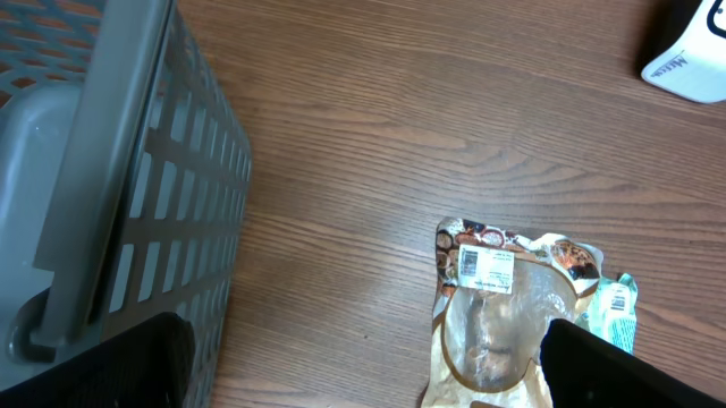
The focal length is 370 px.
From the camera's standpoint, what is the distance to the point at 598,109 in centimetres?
39.0

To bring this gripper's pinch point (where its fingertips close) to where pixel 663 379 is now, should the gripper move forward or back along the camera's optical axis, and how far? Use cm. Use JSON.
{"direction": "back", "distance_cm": 3.1}

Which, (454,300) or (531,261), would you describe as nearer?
(531,261)

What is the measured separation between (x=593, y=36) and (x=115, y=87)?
46.0cm

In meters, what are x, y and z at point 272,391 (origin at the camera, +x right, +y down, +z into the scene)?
(-0.091, 0.184, 0.361)

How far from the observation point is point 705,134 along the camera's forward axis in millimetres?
390

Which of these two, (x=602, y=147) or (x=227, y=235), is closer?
(x=227, y=235)

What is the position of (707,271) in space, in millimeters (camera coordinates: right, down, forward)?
(355, 68, 378)

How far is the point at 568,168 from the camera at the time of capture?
38.4cm

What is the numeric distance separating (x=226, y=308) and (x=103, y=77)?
0.998ft

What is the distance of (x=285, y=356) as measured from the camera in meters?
0.364

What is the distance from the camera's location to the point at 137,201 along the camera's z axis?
134 millimetres

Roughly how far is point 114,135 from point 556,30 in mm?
440

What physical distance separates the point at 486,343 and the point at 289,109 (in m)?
0.301

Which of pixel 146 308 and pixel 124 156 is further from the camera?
pixel 146 308

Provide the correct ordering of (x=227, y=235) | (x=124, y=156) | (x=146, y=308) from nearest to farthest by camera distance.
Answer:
(x=124, y=156) → (x=146, y=308) → (x=227, y=235)

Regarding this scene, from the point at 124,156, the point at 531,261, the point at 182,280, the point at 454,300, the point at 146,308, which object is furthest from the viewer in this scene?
the point at 454,300

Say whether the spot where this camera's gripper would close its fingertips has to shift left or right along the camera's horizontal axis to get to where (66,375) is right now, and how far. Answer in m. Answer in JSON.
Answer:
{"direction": "left", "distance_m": 0.050}

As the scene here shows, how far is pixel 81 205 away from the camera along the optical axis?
0.329 feet

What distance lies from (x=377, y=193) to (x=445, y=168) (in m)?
0.075

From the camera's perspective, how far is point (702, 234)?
0.381m

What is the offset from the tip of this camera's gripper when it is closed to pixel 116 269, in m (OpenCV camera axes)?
(-0.078, -0.013, 0.021)

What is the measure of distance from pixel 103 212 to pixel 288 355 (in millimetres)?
300

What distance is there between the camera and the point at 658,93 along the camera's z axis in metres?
0.393

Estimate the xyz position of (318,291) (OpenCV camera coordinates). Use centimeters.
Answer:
(-4.7, 8.7, 36.9)

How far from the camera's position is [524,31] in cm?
39.6

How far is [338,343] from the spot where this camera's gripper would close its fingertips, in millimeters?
291
